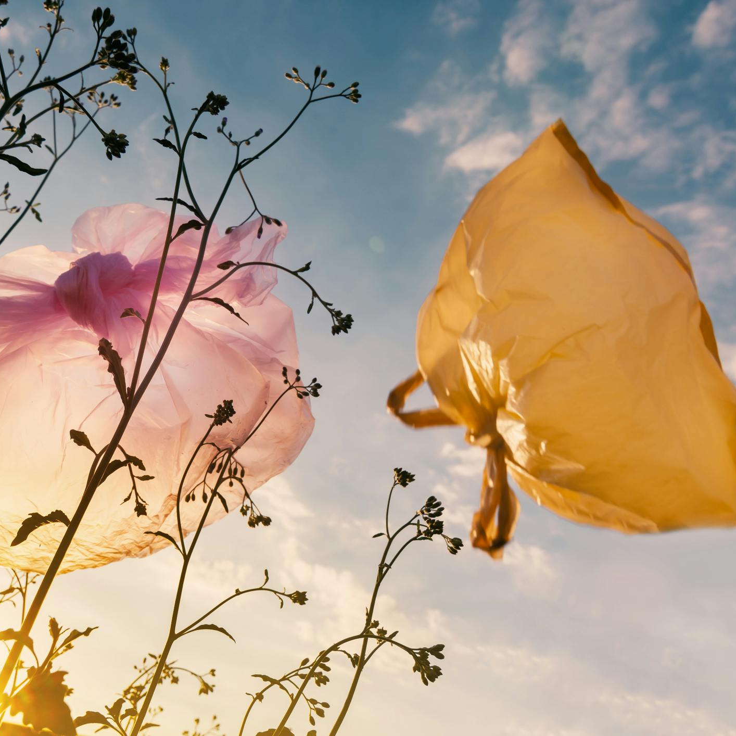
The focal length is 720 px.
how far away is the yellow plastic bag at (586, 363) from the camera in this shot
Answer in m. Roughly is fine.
0.52 m.

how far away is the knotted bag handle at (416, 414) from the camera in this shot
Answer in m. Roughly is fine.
0.63 m.

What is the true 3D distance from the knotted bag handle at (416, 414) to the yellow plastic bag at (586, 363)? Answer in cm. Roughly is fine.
16 cm.

